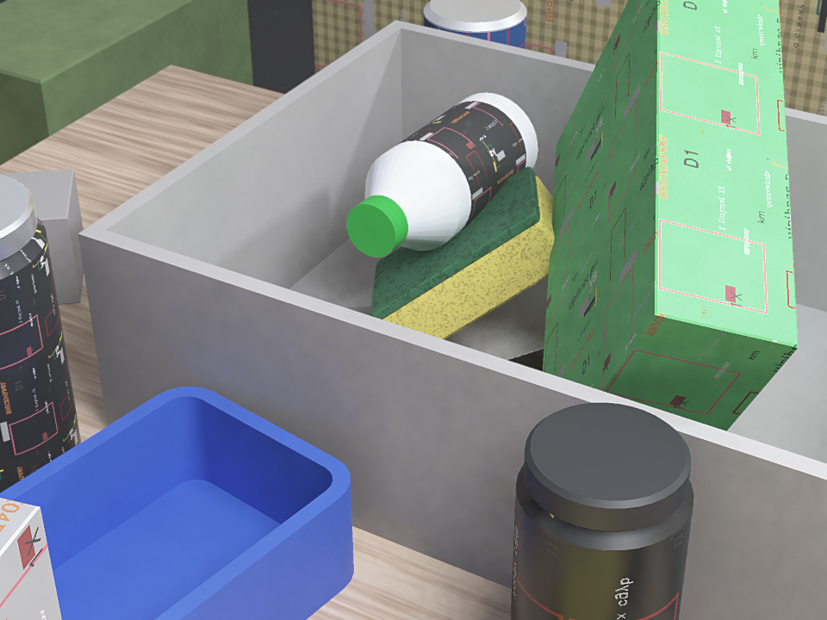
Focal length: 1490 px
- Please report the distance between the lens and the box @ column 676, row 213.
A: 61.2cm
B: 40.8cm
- A: 61.2cm
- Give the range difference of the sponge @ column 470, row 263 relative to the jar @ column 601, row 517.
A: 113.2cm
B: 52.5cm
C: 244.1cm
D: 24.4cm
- D: 24.4cm
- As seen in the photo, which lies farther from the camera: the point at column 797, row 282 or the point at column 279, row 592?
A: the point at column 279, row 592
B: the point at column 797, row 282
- B: the point at column 797, row 282
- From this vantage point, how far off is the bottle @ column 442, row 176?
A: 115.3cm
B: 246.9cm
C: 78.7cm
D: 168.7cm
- C: 78.7cm
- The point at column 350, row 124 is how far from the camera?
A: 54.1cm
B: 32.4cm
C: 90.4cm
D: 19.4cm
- C: 90.4cm
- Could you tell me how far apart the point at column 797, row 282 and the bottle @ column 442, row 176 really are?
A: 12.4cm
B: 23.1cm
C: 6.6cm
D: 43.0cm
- B: 23.1cm
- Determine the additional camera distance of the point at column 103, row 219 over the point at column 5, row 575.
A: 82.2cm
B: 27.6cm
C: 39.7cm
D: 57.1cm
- B: 27.6cm
